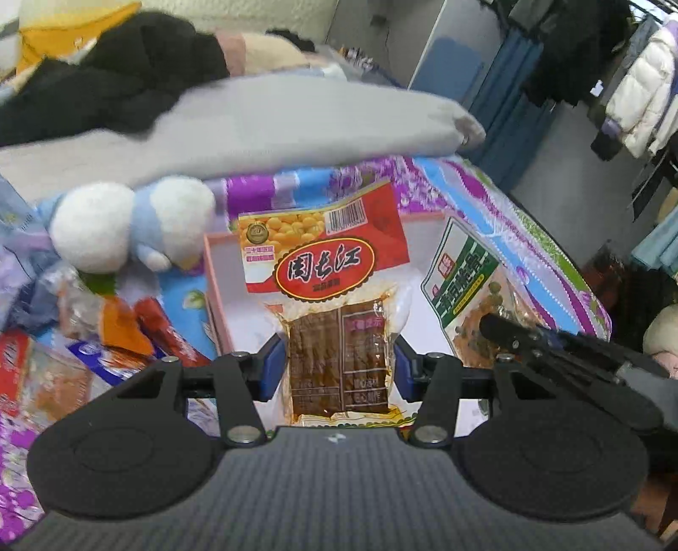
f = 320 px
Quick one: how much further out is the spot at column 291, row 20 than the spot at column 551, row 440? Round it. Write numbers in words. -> one hundred thirty-six centimetres
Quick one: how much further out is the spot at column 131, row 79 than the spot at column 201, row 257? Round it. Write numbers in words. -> nine centimetres
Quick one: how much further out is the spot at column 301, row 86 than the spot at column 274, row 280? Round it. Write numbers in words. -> sixty-one centimetres
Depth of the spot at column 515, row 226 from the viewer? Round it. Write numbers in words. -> seventy-five centimetres
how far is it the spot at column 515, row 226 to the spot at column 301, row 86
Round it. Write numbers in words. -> seventy centimetres
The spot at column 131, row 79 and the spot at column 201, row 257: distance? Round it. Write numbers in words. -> forty-nine centimetres
